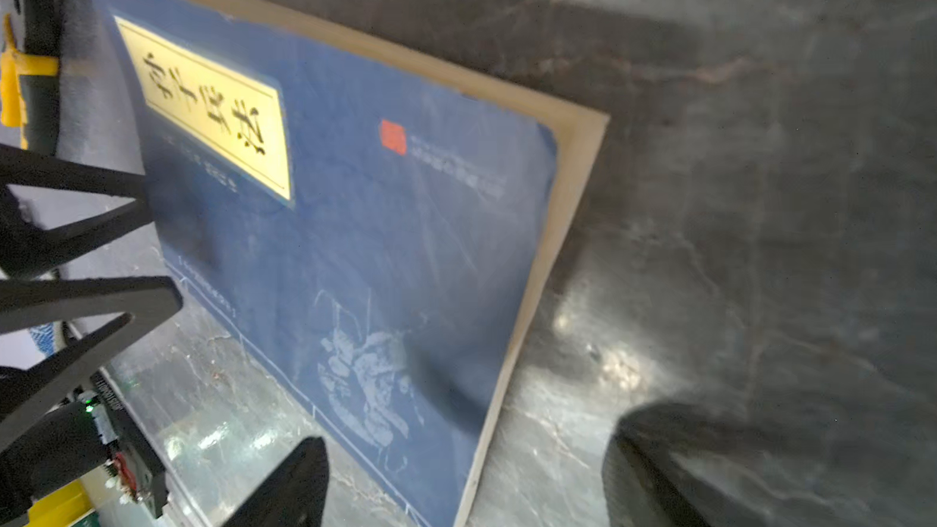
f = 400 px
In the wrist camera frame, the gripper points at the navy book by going up.
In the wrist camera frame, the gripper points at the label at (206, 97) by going up.
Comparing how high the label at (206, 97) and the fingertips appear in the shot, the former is higher.
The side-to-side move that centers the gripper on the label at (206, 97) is 3.1 inches to the left.
